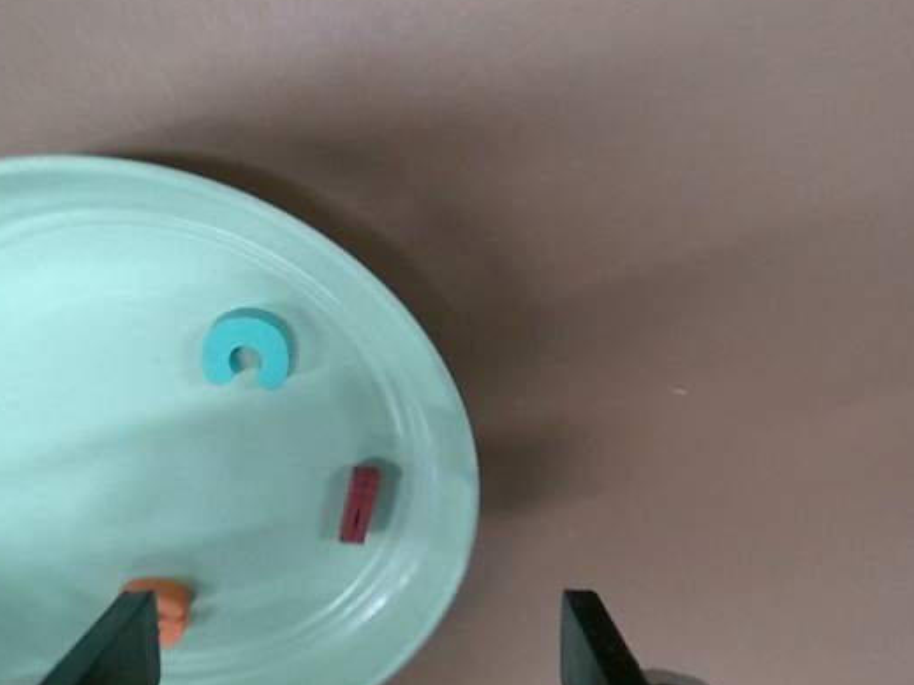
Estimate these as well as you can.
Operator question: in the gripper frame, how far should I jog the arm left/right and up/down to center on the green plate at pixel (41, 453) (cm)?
Shift 9.9 cm left and 2.7 cm up.
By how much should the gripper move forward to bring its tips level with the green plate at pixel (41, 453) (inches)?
Approx. 1.7 in.
